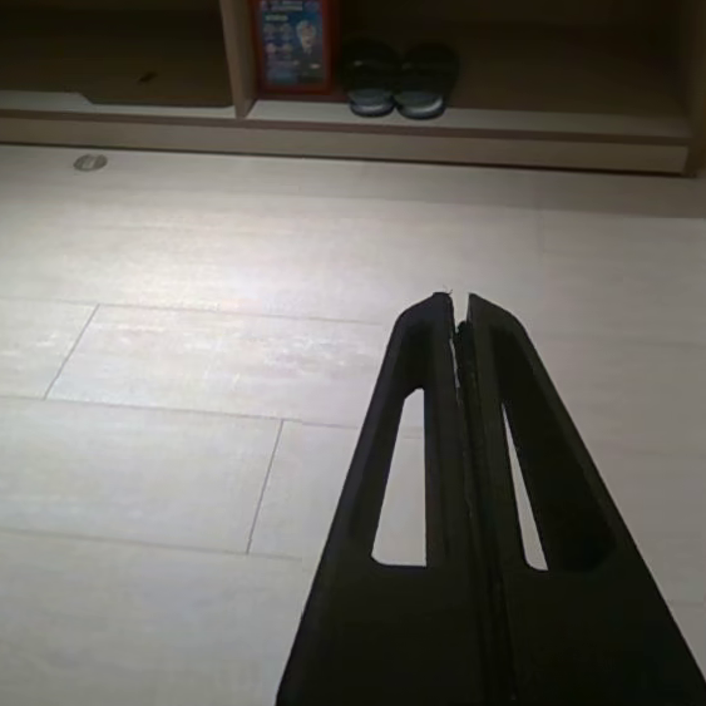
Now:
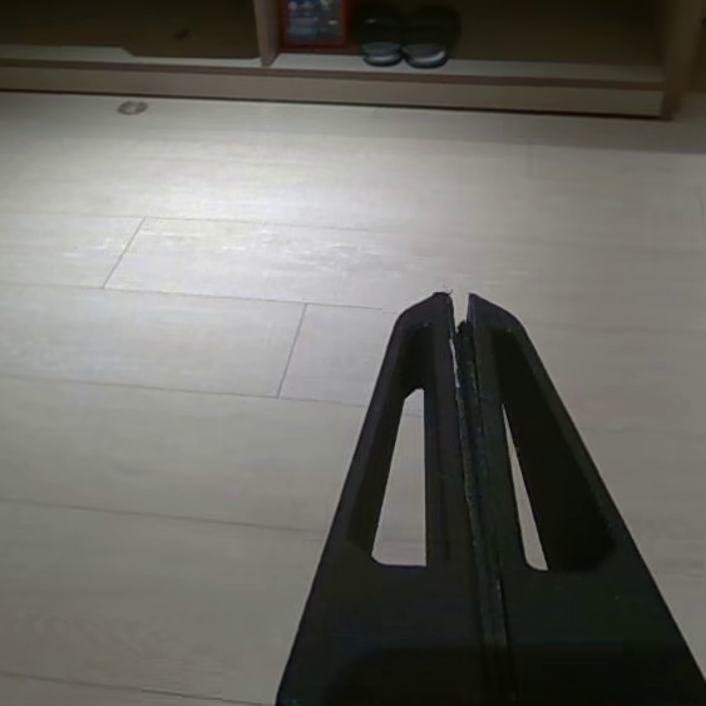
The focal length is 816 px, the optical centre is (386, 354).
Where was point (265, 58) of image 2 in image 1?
[239, 107]
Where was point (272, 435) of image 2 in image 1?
[238, 606]
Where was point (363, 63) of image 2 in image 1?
[349, 113]
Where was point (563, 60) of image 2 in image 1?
[574, 109]
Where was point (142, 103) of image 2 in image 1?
[101, 157]
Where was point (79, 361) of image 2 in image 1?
[10, 500]
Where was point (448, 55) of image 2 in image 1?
[445, 104]
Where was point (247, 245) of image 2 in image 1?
[215, 341]
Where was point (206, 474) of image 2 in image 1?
[156, 663]
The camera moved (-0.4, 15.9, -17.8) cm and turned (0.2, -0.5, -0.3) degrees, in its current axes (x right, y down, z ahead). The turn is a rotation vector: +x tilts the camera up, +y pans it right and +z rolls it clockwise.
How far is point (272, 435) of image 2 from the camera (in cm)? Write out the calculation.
Same point in image 1: (238, 606)
Lens distortion: small
Without the rotation = (238, 606) rotated by (-0.2, 0.5, 0.3) degrees = (244, 608)
Shift in y = 608 - 435 = 173 px
Pixels from centre = 608 - 354 = 254 px
Depth = (focal length * move down - pixels from centre * move ahead) / shift = (816 * 15.9 - 254 * (-17.8)) / 173 = (12974.4 - (-4521.2)) / 173 = 17495.6 / 173 = 101.1 cm
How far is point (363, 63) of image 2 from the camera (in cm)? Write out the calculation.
Same point in image 1: (349, 113)
Lens distortion: small
Without the rotation = (349, 113) rotated by (-0.2, 0.5, 0.3) degrees = (357, 116)
Shift in y = 116 - 63 = 53 px
Pixels from centre = 116 - 354 = -238 px
Depth = (focal length * move down - pixels from centre * move ahead) / shift = (816 * 15.9 - (-238) * (-17.8)) / 53 = (12974.4 - 4236.4) / 53 = 8738 / 53 = 164.9 cm
